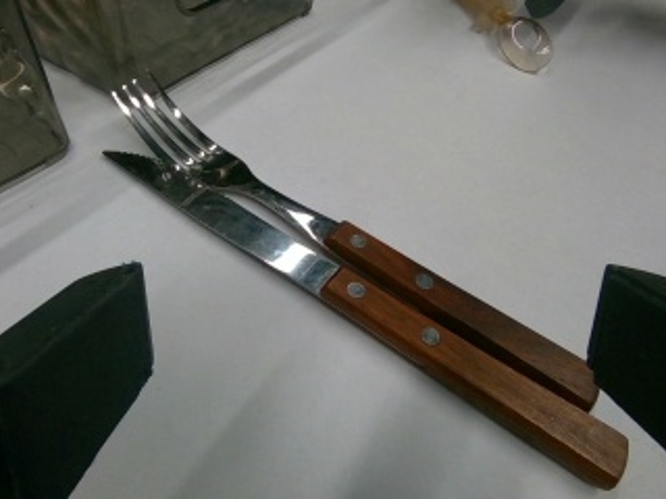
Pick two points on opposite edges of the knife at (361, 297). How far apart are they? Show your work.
True size ≈ 18.9 cm
Opposite edges: (153, 158), (622, 471)
Size in the image = √((622 - 153)² + (471 - 158)²) = 564 px
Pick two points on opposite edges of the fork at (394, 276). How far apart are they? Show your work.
True size ≈ 21.8 cm
Opposite edges: (113, 92), (590, 405)
Size in the image = √((590 - 113)² + (405 - 92)²) = 571 px
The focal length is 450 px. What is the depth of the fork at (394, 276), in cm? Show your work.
Depth = focal length × true size / size in the image = 450 × 21.8 / 571 = 17.2 cm
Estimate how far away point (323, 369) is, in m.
0.139
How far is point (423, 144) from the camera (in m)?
0.218
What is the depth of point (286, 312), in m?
0.150
